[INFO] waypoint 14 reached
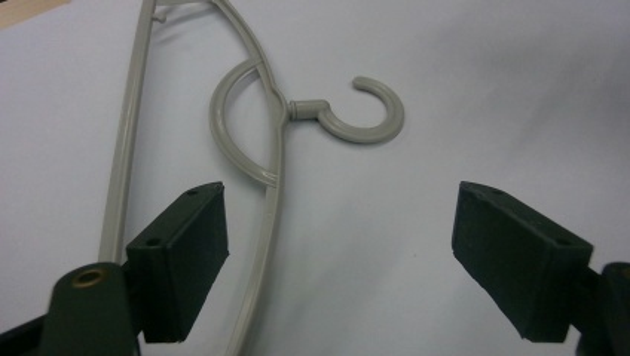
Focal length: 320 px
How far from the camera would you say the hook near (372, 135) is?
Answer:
Approximately 0.216 m.
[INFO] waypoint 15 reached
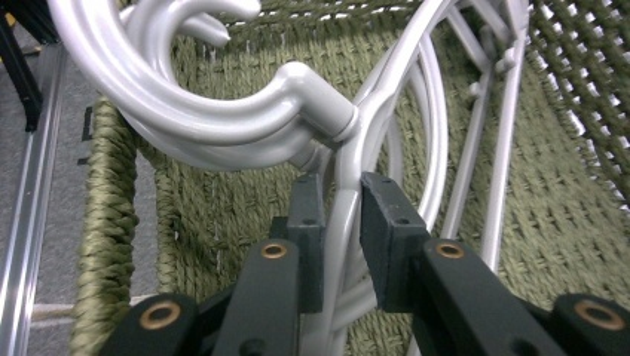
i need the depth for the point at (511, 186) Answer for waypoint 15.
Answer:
Maybe 0.200 m.
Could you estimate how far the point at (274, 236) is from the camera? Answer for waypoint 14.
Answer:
It's roughly 0.176 m from the lens.
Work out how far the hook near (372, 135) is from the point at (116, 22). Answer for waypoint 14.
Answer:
About 0.250 m.
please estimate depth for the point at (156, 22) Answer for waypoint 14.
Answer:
Depth: 0.287 m.
